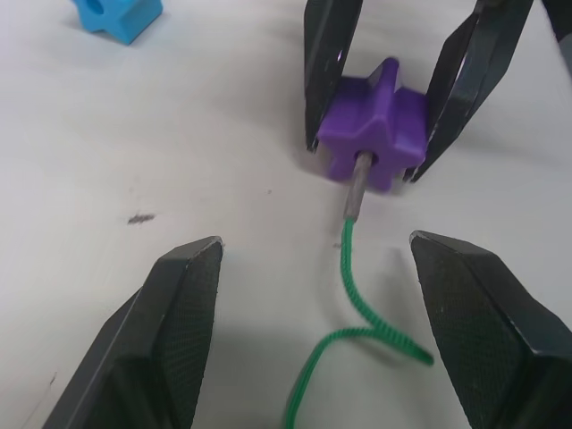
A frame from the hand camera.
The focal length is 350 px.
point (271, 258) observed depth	10.7 cm
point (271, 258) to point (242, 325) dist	2.2 cm
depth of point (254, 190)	11.9 cm
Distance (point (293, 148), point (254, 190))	2.4 cm
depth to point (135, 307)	6.3 cm
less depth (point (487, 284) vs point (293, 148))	Point (487, 284)
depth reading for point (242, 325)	9.5 cm
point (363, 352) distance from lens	9.5 cm
